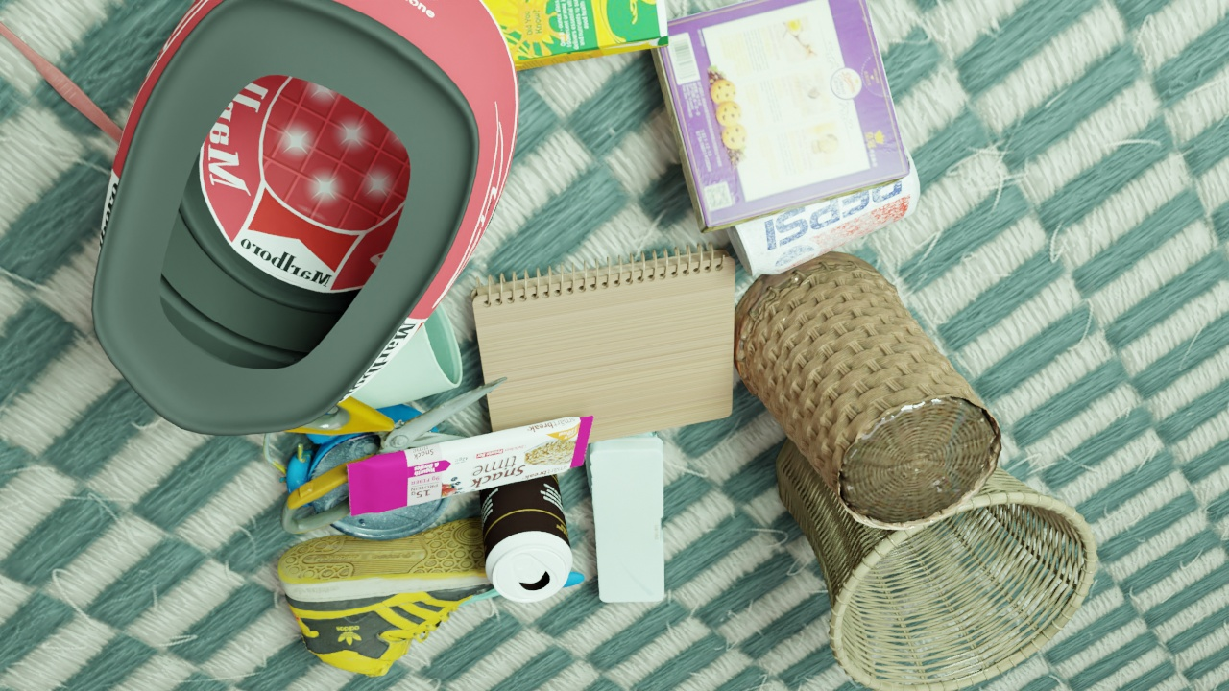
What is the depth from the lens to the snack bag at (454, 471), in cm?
70.4
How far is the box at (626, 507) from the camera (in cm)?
82.9
